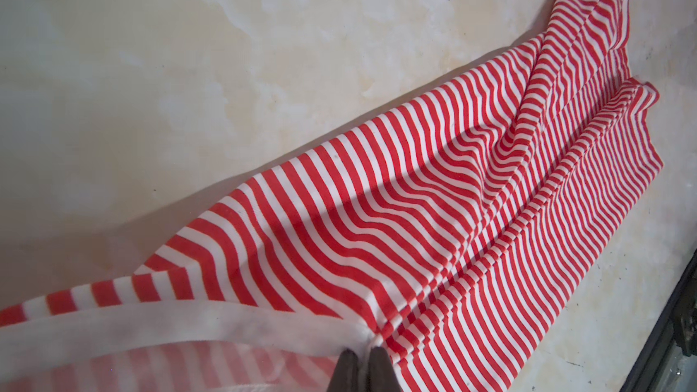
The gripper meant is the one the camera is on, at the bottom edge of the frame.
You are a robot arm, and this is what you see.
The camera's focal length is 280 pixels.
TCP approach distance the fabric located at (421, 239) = 3in.
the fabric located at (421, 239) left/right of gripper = Right.
